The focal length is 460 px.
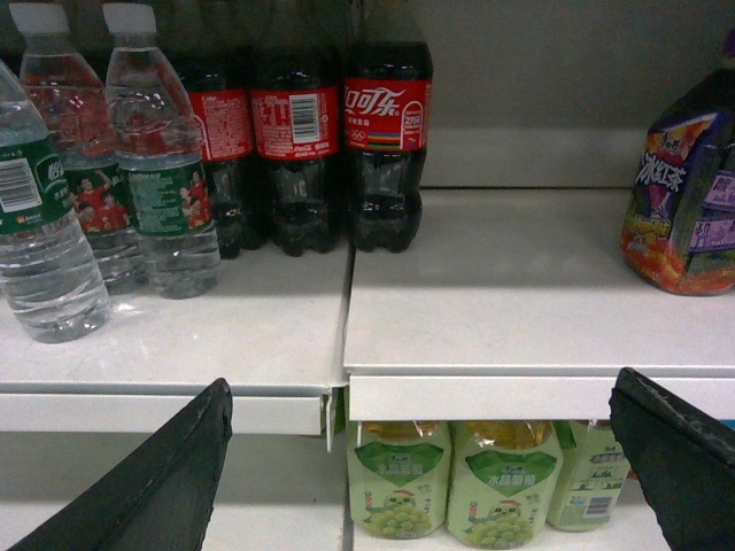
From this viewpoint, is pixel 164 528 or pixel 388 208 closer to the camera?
pixel 164 528

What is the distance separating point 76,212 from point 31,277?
6.6 cm

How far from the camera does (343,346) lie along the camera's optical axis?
346mm

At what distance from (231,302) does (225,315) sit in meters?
0.018

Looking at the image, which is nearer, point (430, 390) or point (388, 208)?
point (430, 390)

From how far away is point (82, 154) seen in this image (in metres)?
0.341

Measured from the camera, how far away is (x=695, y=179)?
340mm

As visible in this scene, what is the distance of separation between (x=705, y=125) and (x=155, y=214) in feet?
1.358

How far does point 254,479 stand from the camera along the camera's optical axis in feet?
1.730

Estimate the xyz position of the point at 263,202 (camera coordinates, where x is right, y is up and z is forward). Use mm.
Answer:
(-111, 82, 446)

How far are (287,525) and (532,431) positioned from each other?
27.4cm

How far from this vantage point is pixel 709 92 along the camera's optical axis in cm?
33.7

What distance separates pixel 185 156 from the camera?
13.65 inches

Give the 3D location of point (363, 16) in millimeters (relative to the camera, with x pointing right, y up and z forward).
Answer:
(-14, 284, 477)

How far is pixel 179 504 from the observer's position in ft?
0.253

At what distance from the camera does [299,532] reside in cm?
47.2

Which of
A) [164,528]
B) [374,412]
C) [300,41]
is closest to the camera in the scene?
[164,528]

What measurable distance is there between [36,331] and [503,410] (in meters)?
0.344

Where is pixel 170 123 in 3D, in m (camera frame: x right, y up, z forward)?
(-0.152, 0.120, 0.334)

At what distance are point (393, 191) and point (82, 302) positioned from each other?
269 millimetres

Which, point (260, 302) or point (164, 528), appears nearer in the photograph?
point (164, 528)

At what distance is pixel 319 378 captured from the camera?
0.316 meters

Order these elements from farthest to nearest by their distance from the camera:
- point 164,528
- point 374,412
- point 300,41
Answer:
point 300,41 → point 374,412 → point 164,528
